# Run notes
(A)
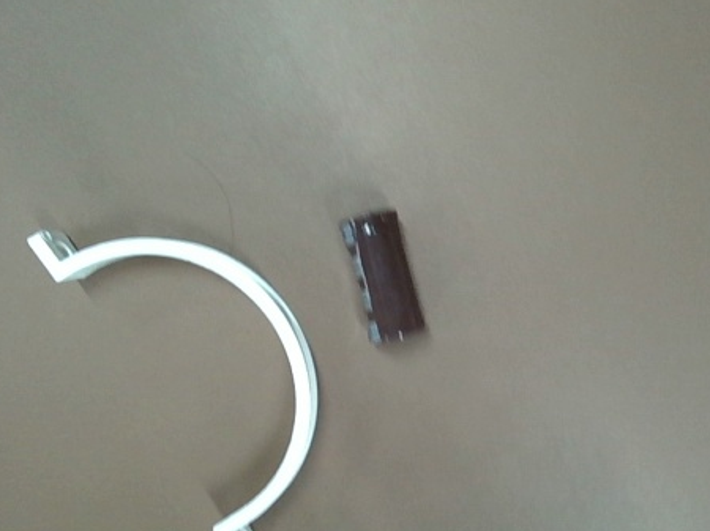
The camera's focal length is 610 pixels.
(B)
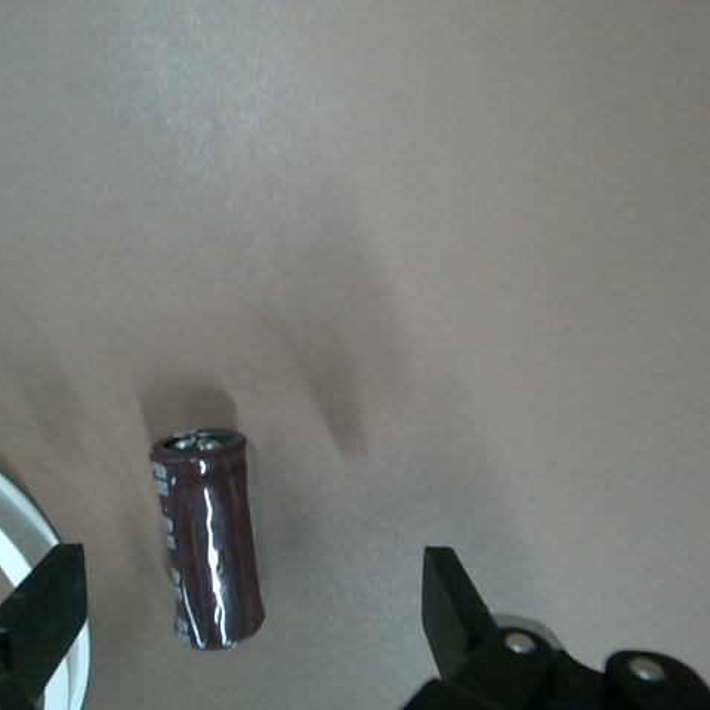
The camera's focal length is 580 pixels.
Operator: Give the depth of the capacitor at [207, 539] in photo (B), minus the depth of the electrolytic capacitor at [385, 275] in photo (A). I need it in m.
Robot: -0.125m
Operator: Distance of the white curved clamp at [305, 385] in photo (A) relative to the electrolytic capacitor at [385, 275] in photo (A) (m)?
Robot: 0.068m
